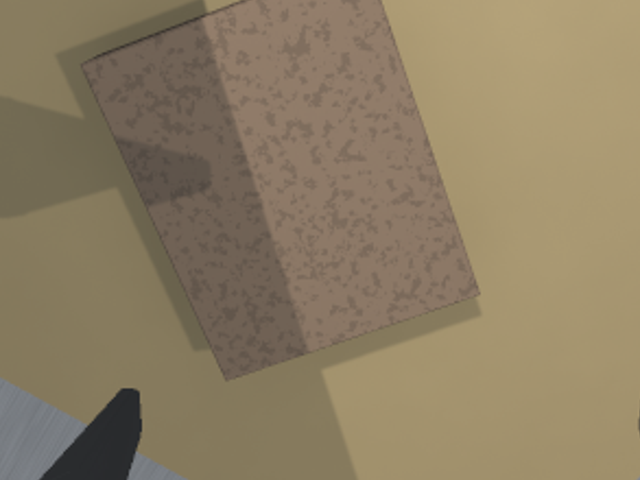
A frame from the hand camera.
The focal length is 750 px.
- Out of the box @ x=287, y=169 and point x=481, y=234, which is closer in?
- The box @ x=287, y=169 is closer to the camera.
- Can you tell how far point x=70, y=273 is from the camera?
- Its depth is about 29.2 cm.
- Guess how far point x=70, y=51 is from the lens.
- The camera is 26.0 cm from point x=70, y=51.
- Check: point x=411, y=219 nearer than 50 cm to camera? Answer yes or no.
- Yes.
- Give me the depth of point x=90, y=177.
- Close to 27.8 cm.
